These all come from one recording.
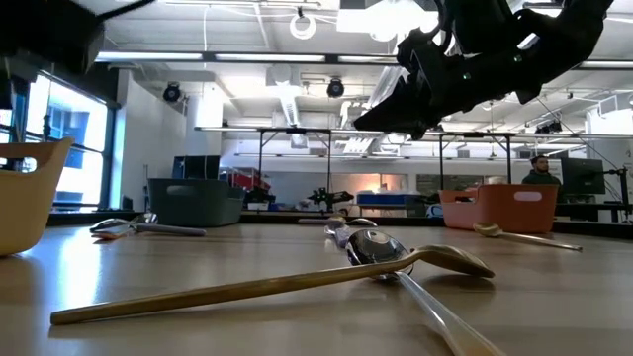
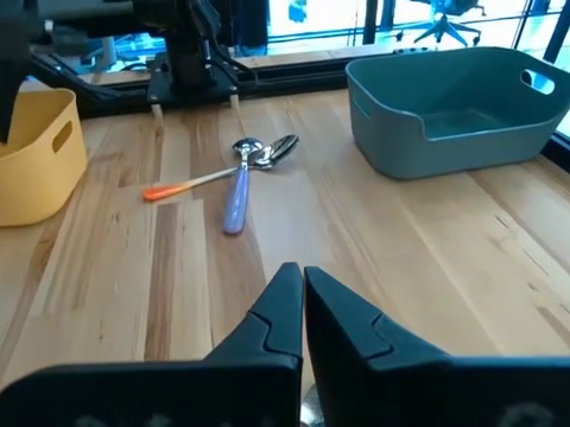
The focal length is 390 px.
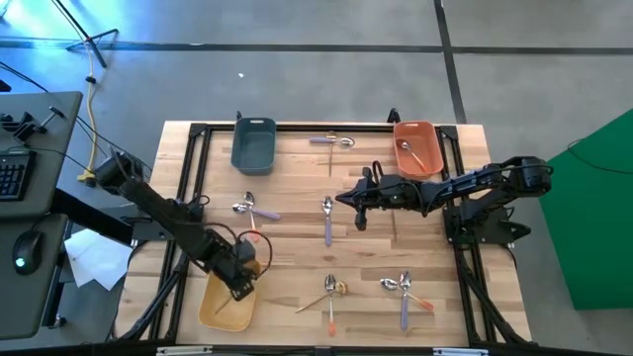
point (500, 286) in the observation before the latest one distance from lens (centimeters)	28
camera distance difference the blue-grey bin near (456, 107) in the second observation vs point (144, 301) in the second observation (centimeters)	20
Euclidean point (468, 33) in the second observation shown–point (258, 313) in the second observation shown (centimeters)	377
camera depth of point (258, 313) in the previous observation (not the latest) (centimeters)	7
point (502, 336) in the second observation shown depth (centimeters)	25
